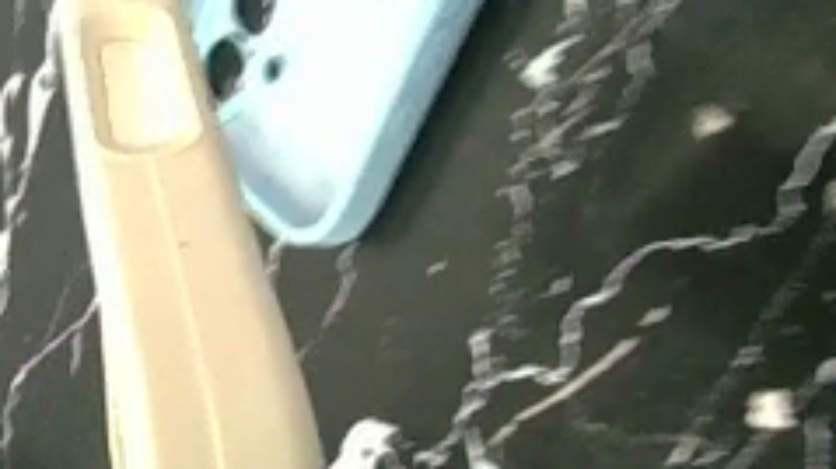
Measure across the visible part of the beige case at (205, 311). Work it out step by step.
Physical span: about 1.2 cm
Edges: (100, 329), (276, 300)
Apparent span = sqrt((276 - 100)^2 + (329 - 300)^2) = 178 px
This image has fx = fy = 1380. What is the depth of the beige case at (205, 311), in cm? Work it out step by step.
Depth = focal length * physical span / apparent span = 1380 * 1.2 / 178 = 9.3 cm
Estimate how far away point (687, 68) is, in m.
0.23
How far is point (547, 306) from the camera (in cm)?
25.1
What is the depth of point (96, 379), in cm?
35.7
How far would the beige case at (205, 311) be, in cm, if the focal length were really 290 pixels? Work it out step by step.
Depth = focal length * physical span / apparent span = 290 * 1.2 / 178 = 2.0 cm
